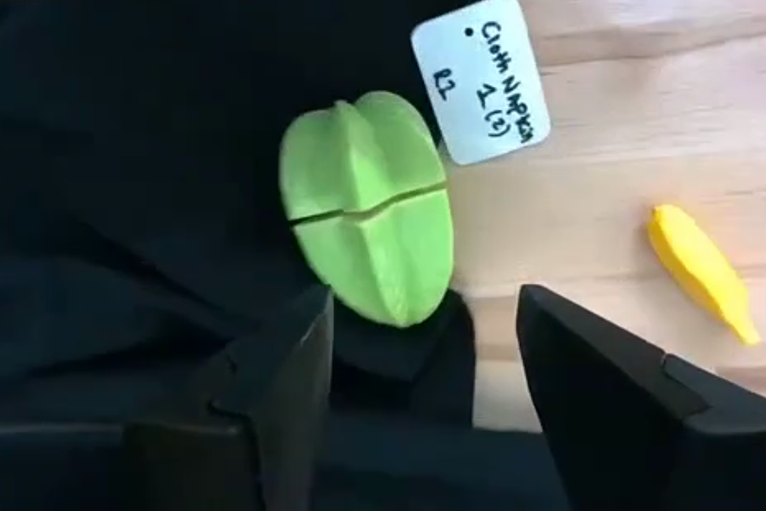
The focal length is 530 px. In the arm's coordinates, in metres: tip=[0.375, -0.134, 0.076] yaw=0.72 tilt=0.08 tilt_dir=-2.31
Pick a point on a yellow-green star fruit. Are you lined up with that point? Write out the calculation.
Yellow-green star fruit: pixel (367, 229)
Where the gripper would land: (434, 222)
Offset right in the image ≈ -0.020 m
Offset up in the image ≈ 0.000 m
Image right, in the arm's axes = (cos(yaw), sin(yaw)) = (cos(0.72), sin(0.72)) = (0.752, 0.659)
Image up, in the arm's axes = (-sin(yaw), cos(yaw)) = (-0.659, 0.752)
Move = offset right × image right + offset up × image up = -0.020 × (0.752, 0.659) + 0.000 × (-0.659, 0.752) = (-0.015, -0.013) m
New position = tip + move = (0.375, -0.134) + (-0.015, -0.013) = (0.360, -0.147) m
Distance to move = √((-0.015)² + (-0.013)²) = 0.01985 m
Lined up (within 0.02 m)? 0.01985 < 0.02, so yes
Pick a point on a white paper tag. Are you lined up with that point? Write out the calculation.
White paper tag: pixel (480, 79)
Where the gripper would land: (434, 222)
Offset right in the image ≈ 0.014 m
Offset up in the image ≈ 0.038 m
Image right, in the arm's axes = (cos(yaw), sin(yaw)) = (cos(0.72), sin(0.72)) = (0.752, 0.659)
Image up, in the arm's axes = (-sin(yaw), cos(yaw)) = (-0.659, 0.752)
Move = offset right × image right + offset up × image up = 0.014 × (0.752, 0.659) + 0.038 × (-0.659, 0.752) = (-0.015, 0.038) m
New position = tip + move = (0.375, -0.134) + (-0.015, 0.038) = (0.360, -0.096) m
Distance to move = √((-0.015)² + 0.038²) = 0.041 m
Lined up (within 0.02 m)? 0.041 ≥ 0.02, so no
